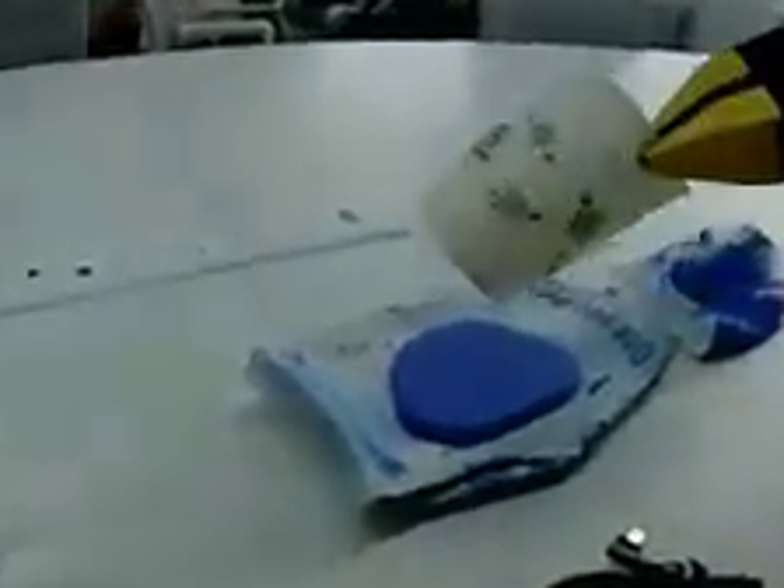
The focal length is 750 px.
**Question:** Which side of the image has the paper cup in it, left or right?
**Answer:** Right

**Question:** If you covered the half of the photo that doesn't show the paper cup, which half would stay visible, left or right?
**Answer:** Right

